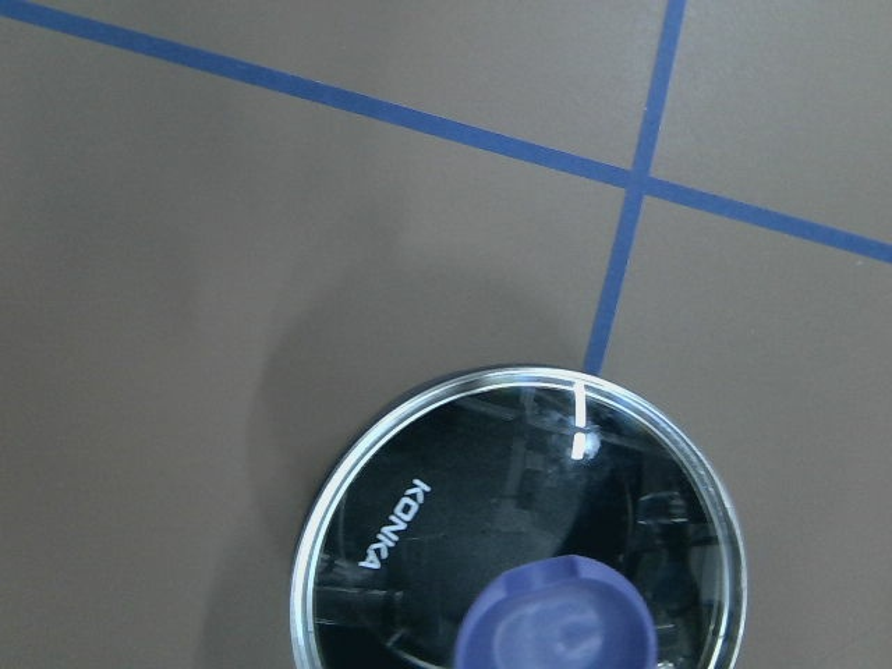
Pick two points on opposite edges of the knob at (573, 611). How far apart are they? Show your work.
True size ≈ 5.7 cm
Endpoints: (468, 611), (650, 611)
Size in the image = 650 − 468 = 182 px
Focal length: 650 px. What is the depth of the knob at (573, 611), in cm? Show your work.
Distance = focal length × true size / size in the image = 650 × 5.7 / 182 = 20.4 cm
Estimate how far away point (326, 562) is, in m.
0.25
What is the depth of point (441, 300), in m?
0.33
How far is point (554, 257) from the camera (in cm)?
33.8
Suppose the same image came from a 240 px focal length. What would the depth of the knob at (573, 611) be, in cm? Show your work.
Distance = focal length × true size / size in the image = 240 × 5.7 / 182 = 7.5 cm
